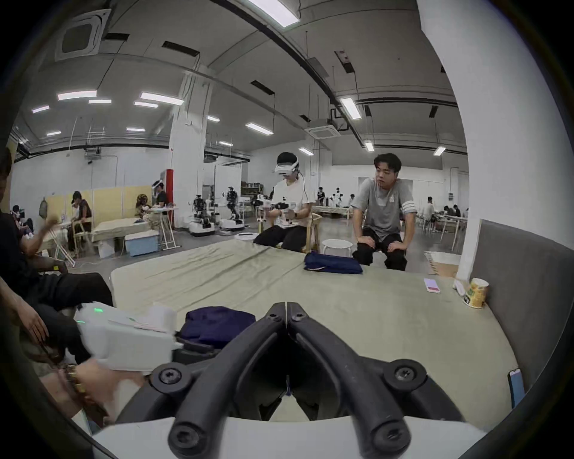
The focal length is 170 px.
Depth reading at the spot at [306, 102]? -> 574 cm.
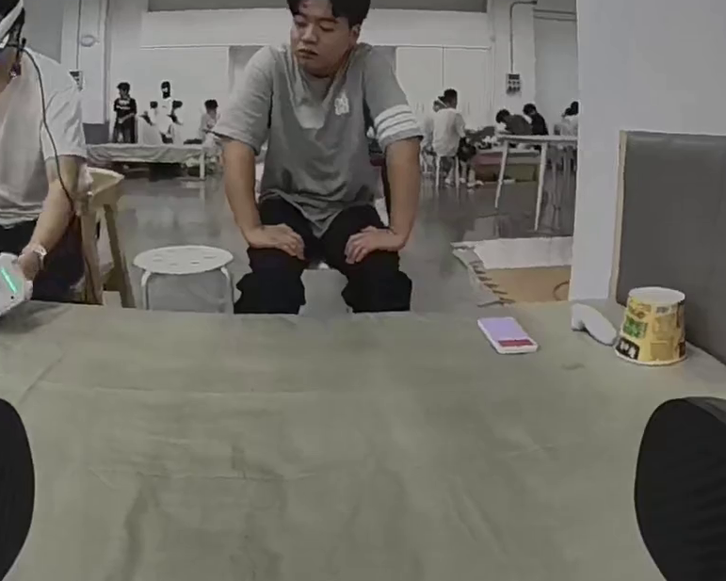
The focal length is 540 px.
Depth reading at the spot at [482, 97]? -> 762 cm.
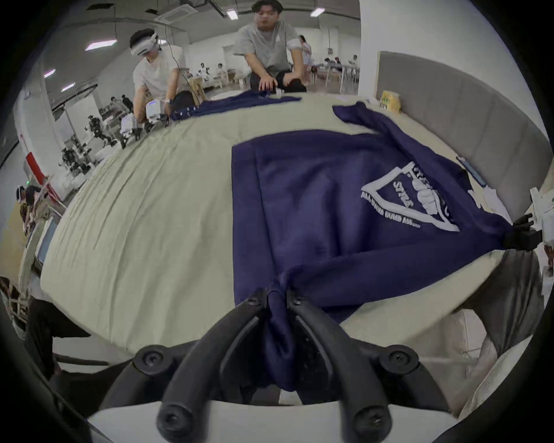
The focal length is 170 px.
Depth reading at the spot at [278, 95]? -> 75 cm.
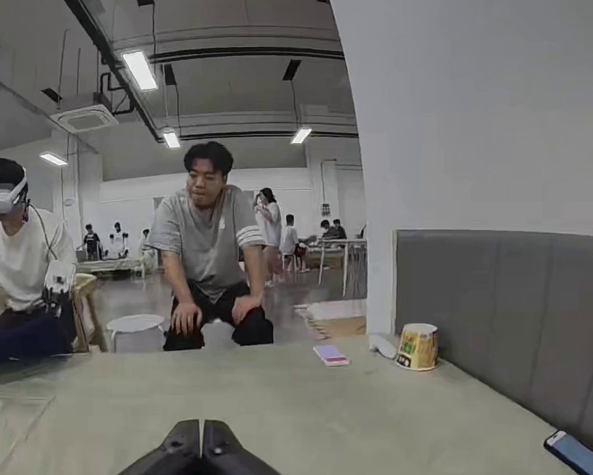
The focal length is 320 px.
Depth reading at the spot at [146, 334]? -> 129 cm.
